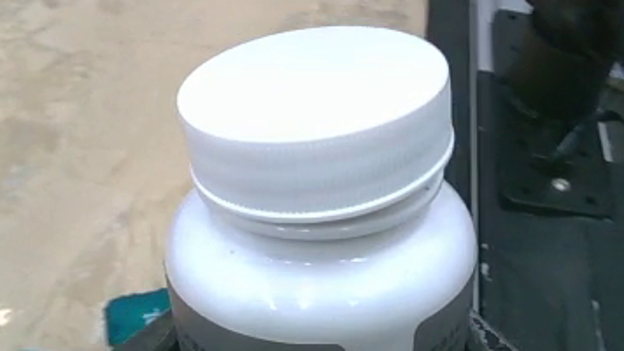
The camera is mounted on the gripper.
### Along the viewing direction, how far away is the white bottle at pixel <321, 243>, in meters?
Approximately 0.090 m

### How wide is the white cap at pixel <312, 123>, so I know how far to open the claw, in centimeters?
Approximately 3.5 cm

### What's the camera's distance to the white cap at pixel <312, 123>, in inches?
Approximately 3.3 in

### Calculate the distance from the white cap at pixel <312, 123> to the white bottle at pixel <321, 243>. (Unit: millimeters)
Approximately 16 mm

